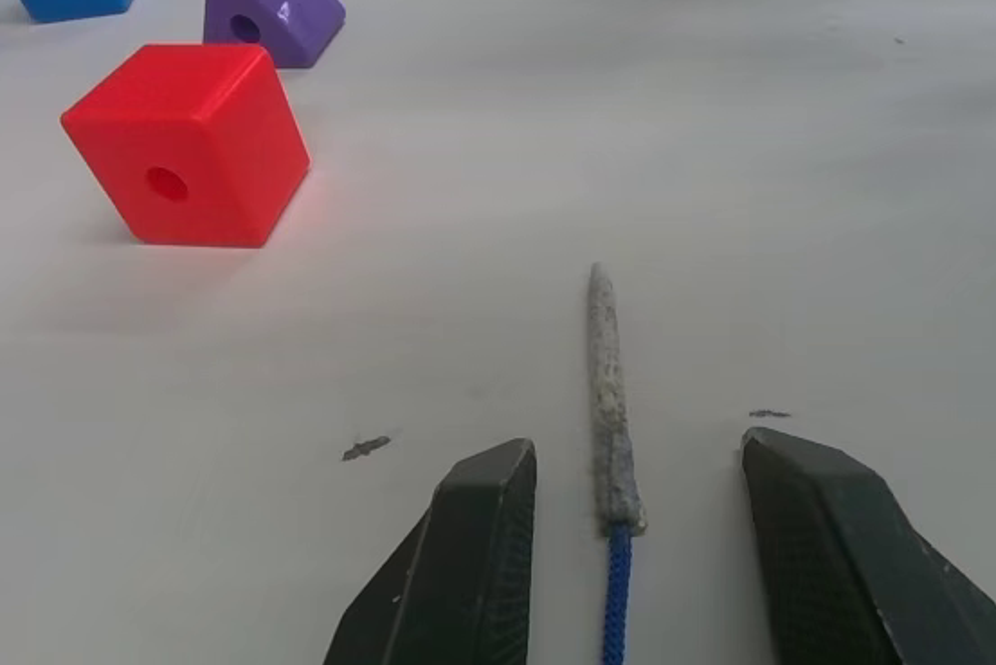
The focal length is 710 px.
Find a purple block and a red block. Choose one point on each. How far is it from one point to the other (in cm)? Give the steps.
Purple block: at (274, 4), depth ≈ 18.1 cm
Red block: at (186, 132), depth ≈ 12.6 cm
Difference across the image ≈ 5.4 cm
Depth difference = 18.1 − 12.6 = 5.5 cm
Straight-line distance = √(difference across the image² + depth difference²) = √(5.4² + 5.5²) = 7.7 cm
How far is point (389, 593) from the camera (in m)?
0.067
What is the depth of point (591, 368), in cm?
11.8
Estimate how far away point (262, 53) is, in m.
0.139
